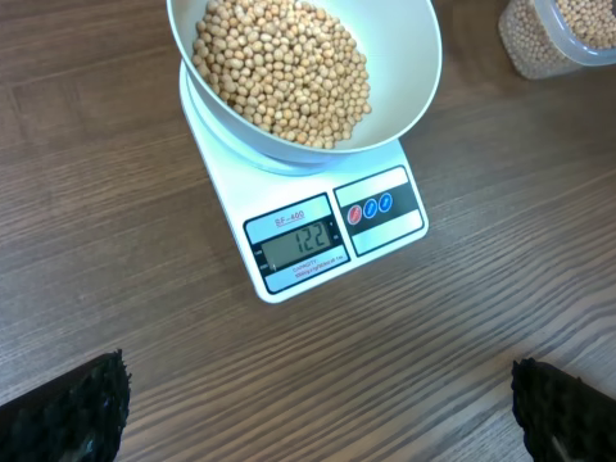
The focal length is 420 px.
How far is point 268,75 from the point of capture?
0.277 m

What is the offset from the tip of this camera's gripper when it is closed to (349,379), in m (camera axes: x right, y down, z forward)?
(0.027, 0.078, 0.217)

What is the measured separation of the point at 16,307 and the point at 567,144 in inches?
19.59

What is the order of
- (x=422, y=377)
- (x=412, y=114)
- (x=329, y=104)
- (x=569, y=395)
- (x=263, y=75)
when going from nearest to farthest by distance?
(x=569, y=395) < (x=412, y=114) < (x=263, y=75) < (x=329, y=104) < (x=422, y=377)

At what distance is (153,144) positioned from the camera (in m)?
0.306

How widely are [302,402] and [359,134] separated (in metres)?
0.197

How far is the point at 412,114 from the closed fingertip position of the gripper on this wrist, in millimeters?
201

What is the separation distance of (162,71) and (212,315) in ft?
0.606

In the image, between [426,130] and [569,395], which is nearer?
[569,395]

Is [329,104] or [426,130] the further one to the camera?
[426,130]

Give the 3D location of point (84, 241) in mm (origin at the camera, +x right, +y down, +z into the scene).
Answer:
(-147, 7, 281)

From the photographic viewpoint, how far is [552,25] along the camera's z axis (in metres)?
0.348

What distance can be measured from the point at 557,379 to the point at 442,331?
0.270 m

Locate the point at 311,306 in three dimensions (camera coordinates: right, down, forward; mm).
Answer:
(3, 56, 314)

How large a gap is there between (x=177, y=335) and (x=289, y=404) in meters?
0.092

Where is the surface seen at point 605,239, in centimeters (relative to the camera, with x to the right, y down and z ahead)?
(30.6, 0.9, 41.0)

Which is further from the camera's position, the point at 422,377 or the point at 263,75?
the point at 422,377

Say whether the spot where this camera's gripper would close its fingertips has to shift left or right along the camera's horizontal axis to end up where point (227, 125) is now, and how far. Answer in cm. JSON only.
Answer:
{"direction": "left", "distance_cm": 4.9}

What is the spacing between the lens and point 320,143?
288 millimetres

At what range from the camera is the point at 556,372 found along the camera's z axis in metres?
0.084

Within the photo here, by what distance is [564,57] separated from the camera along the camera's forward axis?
364 millimetres

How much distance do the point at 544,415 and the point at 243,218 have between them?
0.232 metres

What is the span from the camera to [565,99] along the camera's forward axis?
1.413ft

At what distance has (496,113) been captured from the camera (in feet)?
1.314

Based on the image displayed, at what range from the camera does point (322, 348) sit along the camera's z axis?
31.1cm

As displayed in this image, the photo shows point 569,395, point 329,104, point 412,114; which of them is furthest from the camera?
point 329,104

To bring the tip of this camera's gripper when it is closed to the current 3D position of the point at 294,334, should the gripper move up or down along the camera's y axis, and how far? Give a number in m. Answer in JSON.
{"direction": "down", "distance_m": 0.042}
